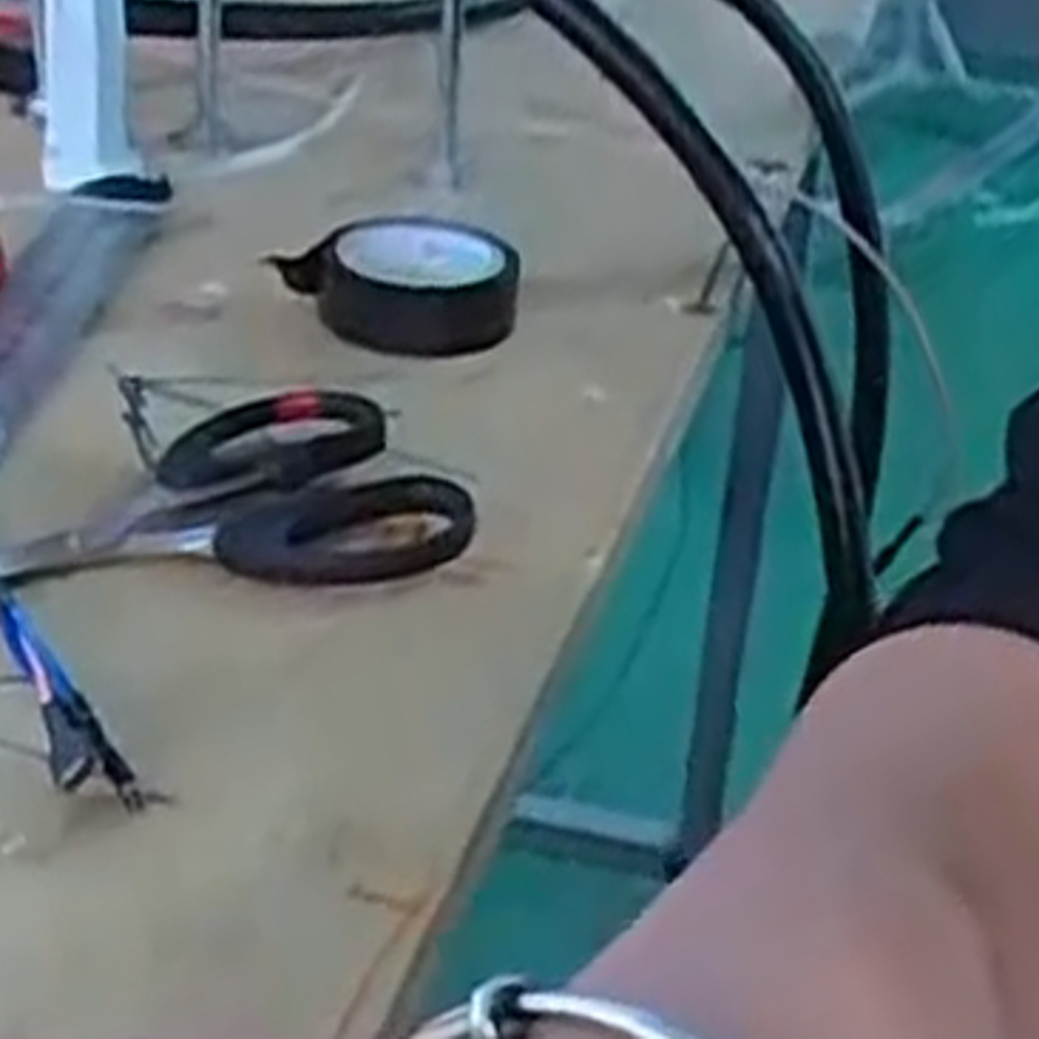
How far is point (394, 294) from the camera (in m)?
0.505
